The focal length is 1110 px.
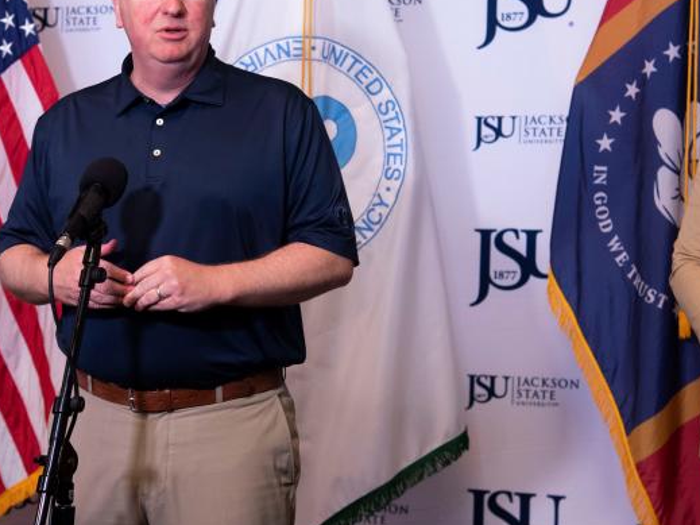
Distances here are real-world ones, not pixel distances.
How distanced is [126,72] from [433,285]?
118cm

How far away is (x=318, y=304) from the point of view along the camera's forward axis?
2.90 m

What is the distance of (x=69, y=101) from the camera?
2062 millimetres

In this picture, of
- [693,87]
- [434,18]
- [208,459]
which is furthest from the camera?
[434,18]

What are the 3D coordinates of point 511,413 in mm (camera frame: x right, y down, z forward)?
(466, 435, 3202)

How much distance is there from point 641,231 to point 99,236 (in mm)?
1586

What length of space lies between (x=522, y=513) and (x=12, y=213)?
1792 millimetres

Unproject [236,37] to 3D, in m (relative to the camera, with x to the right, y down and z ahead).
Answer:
(-0.30, -0.61, 2.97)

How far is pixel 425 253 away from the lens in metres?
2.94

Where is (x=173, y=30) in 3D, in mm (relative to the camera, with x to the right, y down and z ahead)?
(-306, -401, 1909)

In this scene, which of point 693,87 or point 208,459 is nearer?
point 208,459

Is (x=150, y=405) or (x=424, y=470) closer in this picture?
(x=150, y=405)

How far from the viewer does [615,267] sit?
2.77 metres

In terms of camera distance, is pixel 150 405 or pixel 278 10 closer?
pixel 150 405

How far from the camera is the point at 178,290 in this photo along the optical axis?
172cm

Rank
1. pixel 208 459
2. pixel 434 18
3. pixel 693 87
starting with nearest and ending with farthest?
pixel 208 459 < pixel 693 87 < pixel 434 18

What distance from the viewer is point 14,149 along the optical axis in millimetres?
3134

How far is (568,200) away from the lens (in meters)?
2.78

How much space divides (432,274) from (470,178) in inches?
16.1

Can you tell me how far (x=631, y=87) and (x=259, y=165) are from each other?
1242 millimetres

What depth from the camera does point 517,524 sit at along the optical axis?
126 inches

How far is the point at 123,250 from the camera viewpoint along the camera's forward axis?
75.1 inches

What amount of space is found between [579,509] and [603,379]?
22.3 inches
